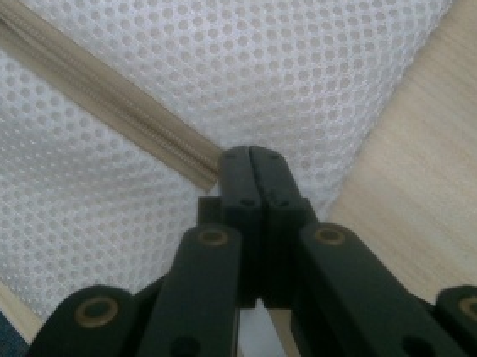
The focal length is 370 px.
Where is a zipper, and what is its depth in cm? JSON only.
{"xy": [21, 32], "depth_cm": 11.4}
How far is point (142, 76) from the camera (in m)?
0.11
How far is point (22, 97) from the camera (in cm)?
11.0
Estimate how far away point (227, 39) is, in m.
0.11
